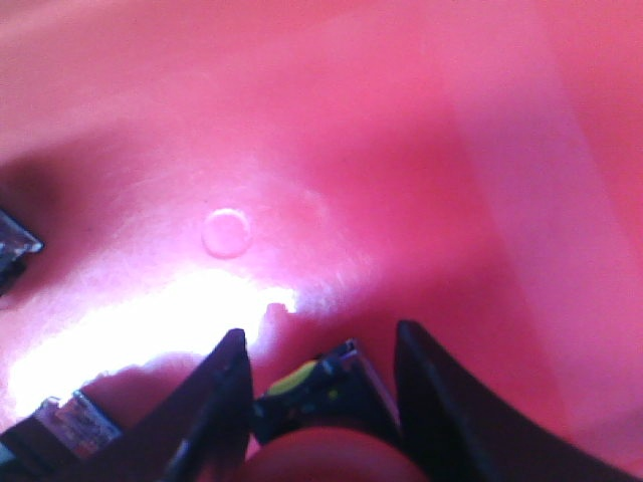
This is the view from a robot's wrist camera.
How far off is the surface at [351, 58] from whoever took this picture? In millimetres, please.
150 millimetres from the camera.

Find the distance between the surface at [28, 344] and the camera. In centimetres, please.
Roughly 14.9 centimetres.

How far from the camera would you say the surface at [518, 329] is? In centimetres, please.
Roughly 14.4 centimetres from the viewpoint.

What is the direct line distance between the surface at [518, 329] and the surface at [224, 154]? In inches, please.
~4.0 inches

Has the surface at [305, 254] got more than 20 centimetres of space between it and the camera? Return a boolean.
false

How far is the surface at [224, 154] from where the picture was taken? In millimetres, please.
Around 150 millimetres.

